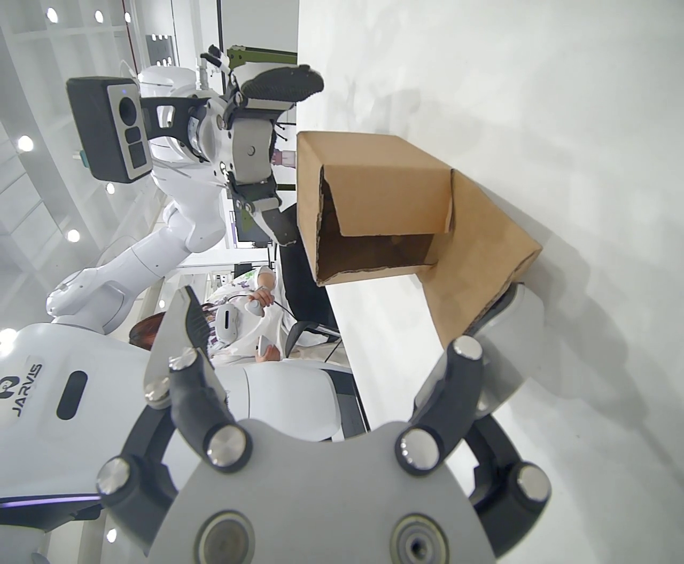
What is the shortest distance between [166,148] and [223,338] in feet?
2.650

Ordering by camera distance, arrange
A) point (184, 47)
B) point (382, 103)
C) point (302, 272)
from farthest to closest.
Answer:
point (184, 47)
point (302, 272)
point (382, 103)

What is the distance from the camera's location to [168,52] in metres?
5.311

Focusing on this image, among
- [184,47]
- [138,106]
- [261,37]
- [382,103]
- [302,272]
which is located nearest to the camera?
[138,106]

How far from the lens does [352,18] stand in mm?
252

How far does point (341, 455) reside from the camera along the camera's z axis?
0.057 metres

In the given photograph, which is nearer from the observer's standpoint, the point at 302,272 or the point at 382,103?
the point at 382,103

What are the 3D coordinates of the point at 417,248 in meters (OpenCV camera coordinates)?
(0.054, -0.012, 0.169)

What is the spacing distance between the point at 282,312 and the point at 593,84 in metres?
0.995

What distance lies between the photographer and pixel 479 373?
0.069 metres

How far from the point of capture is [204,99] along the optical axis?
24.5 cm

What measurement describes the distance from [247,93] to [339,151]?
0.092m

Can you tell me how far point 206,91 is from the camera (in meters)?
0.252

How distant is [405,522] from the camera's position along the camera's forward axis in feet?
0.153

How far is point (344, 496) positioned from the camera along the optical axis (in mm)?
50

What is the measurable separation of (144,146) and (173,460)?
1.462 feet

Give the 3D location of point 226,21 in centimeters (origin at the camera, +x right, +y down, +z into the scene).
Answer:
(-57.4, -127.2, 123.5)

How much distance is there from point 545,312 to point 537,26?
4.53 inches

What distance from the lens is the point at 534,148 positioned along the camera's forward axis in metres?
0.100

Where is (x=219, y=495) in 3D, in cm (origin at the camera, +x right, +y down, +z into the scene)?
(-2.4, 4.7, 4.8)

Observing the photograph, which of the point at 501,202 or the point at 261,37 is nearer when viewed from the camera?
the point at 501,202

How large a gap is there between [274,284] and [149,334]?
47.6cm
